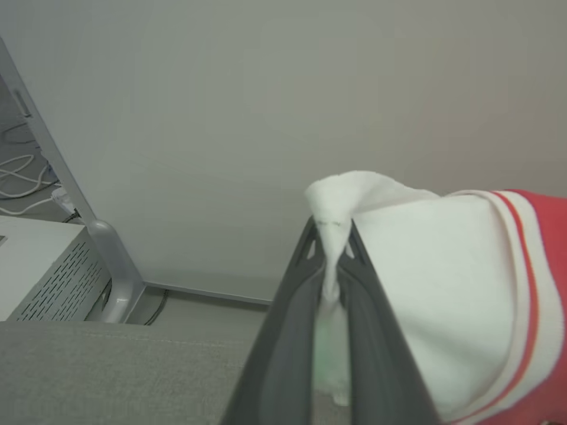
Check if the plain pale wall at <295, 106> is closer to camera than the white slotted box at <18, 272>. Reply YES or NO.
YES
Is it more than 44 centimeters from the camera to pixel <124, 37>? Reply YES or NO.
NO
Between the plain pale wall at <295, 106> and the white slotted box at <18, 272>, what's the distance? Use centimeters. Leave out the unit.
54.3
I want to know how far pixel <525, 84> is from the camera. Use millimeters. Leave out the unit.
221
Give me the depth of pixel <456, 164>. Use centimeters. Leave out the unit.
28.6
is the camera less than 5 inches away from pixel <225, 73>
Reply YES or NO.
NO
